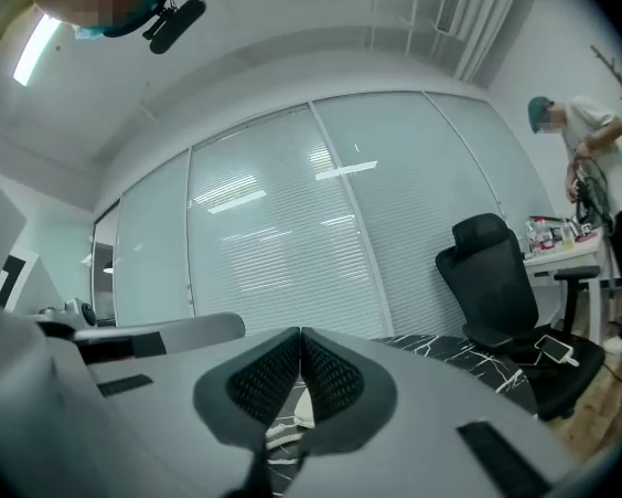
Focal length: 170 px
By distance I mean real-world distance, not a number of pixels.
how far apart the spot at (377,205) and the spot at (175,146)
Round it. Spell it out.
one hundred eighty-four centimetres
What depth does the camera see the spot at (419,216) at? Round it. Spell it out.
eighty-four centimetres
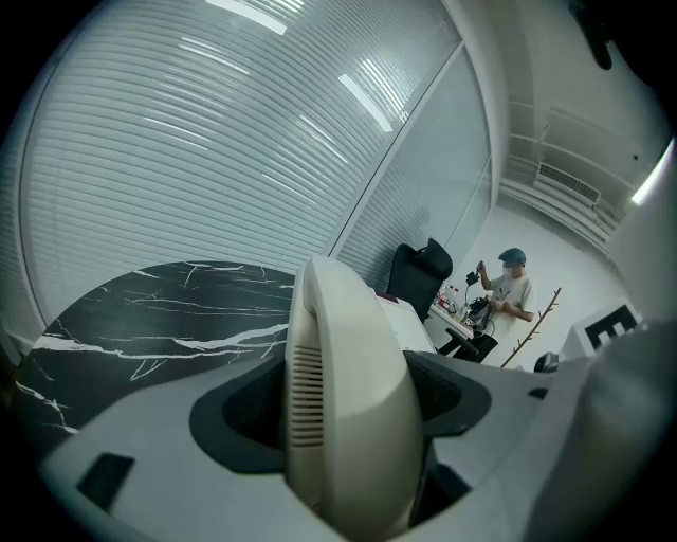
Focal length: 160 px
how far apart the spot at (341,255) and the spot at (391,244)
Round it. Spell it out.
thirty-two centimetres
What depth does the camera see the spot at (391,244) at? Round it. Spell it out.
eighty-two centimetres
